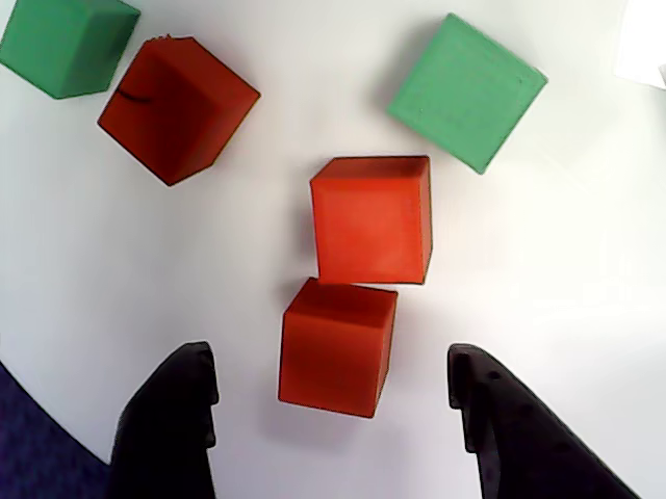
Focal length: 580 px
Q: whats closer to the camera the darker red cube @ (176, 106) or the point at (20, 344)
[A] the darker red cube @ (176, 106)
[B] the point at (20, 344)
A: [A] the darker red cube @ (176, 106)
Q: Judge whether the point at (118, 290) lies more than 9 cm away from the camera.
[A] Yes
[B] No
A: [A] Yes
